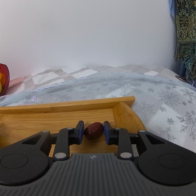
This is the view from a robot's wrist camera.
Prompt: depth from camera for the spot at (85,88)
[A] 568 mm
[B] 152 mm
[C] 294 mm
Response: C

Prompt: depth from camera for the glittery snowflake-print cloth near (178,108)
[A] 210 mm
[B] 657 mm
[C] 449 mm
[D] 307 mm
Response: A

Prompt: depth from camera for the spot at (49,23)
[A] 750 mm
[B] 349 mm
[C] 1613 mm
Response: B

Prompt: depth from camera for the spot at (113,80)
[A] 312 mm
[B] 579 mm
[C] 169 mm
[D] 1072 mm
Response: A

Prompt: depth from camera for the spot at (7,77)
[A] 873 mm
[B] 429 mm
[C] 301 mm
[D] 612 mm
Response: C

